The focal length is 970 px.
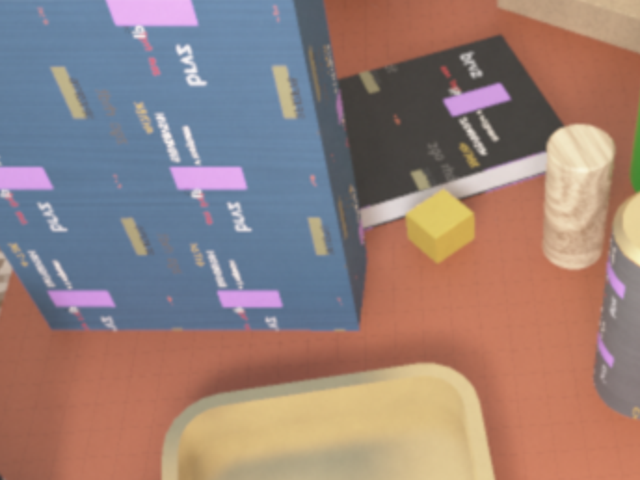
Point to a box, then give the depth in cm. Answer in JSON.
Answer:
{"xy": [134, 114], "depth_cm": 46.5}

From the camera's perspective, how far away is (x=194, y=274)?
0.551 metres

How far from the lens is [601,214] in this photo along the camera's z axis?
0.550m

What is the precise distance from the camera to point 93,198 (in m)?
0.513

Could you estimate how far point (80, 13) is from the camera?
1.397ft

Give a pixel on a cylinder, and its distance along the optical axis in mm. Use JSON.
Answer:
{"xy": [577, 194], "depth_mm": 531}

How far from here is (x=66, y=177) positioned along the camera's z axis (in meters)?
0.504

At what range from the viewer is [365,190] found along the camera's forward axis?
2.036 ft

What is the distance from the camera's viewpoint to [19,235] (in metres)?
0.543
